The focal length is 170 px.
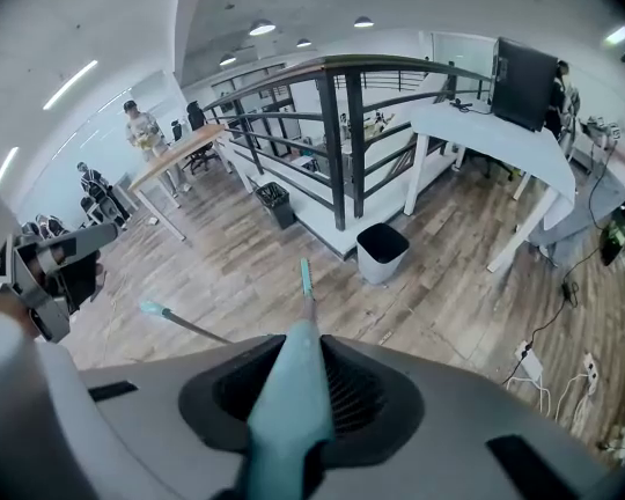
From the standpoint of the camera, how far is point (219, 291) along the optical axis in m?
1.145

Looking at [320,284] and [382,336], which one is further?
[320,284]

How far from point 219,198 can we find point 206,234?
60.9 cm

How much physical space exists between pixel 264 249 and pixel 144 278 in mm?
1440

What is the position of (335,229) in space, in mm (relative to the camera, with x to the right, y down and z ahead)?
(152, -137, 1169)

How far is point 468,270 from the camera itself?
900 millimetres

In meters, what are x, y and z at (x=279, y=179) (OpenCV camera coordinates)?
(-0.339, -0.728, 1.723)

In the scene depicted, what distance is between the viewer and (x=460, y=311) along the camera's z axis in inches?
30.61

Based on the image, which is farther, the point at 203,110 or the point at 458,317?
the point at 203,110

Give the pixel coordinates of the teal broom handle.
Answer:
[292, 403]

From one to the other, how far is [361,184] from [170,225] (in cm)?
176.2

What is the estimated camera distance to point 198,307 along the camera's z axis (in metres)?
1.090

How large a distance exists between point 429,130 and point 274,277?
1255 mm

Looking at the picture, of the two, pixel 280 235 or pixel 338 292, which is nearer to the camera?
pixel 338 292

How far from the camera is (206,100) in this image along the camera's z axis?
4281mm

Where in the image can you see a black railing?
[346, 129]

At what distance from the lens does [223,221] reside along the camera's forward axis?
1625mm

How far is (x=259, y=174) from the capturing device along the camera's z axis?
6.202 ft

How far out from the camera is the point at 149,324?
3.449ft
